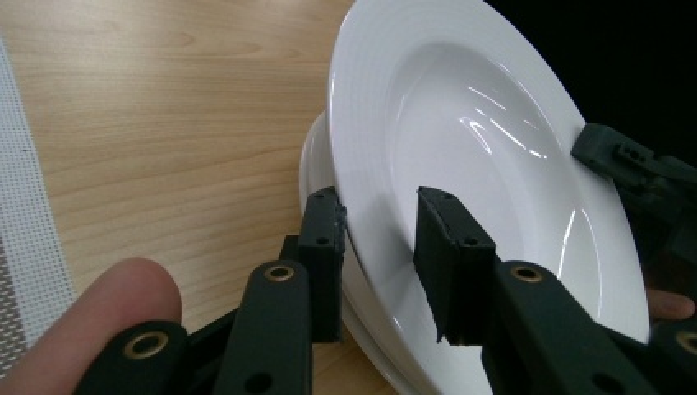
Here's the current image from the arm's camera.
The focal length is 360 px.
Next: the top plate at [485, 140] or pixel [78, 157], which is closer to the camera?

Pixel [78, 157].

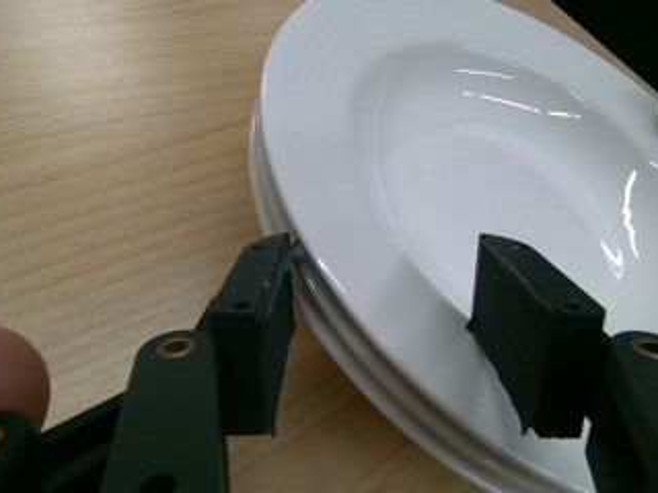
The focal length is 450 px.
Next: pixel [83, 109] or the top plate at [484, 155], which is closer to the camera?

Pixel [83, 109].

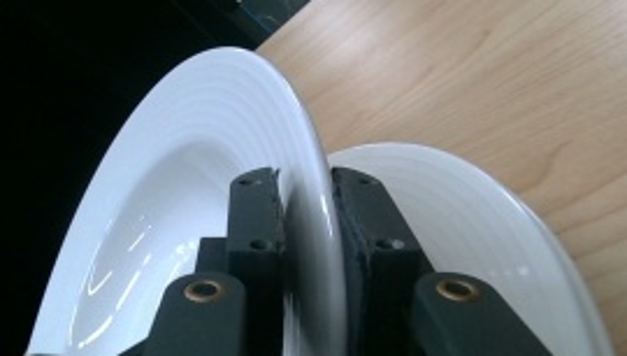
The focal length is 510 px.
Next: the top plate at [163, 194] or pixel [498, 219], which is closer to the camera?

Pixel [498, 219].

